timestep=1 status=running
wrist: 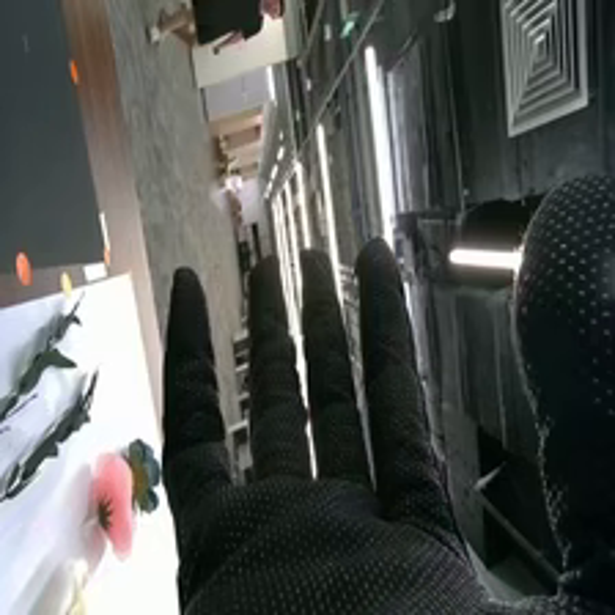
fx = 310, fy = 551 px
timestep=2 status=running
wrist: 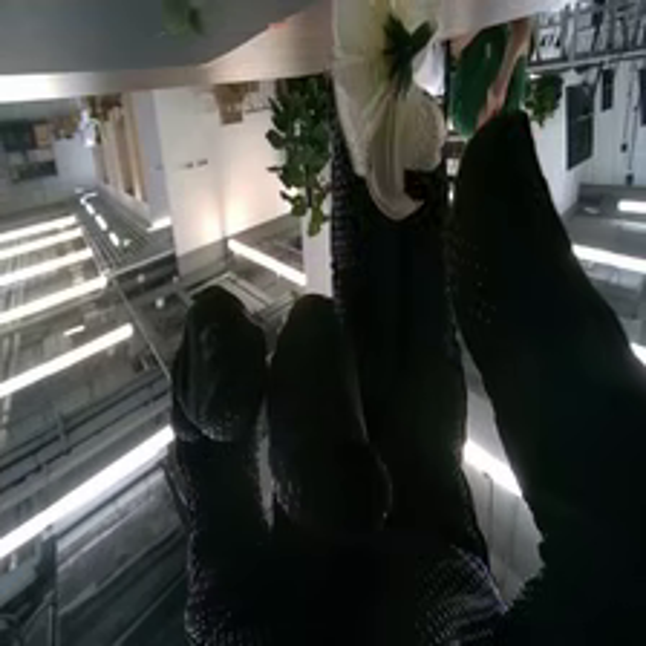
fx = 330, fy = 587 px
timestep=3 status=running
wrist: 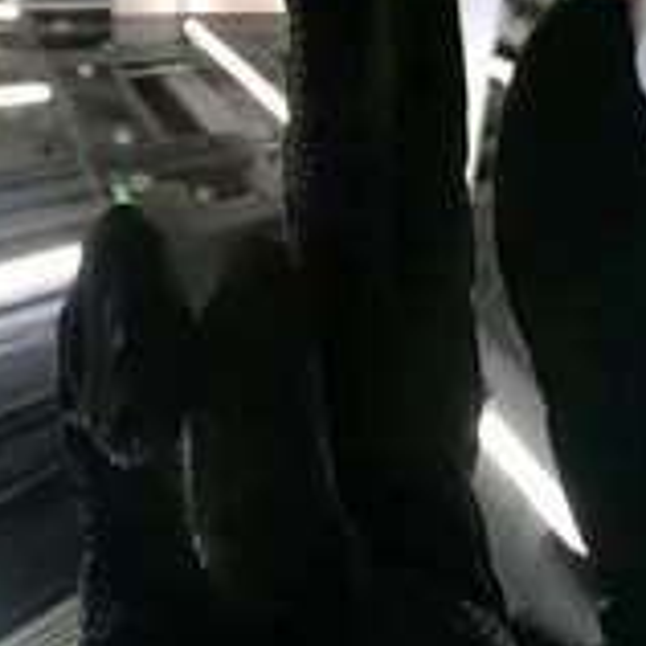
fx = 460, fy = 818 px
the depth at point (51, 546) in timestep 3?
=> Looks like 2257 millimetres.
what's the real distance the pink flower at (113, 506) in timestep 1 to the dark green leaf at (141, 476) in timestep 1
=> About 46 millimetres.
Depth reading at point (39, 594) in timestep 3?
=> Maybe 2139 millimetres.
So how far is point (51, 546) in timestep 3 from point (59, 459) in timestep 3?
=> Roughly 318 millimetres.
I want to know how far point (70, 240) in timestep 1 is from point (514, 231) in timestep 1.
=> I'd say 2673 millimetres.
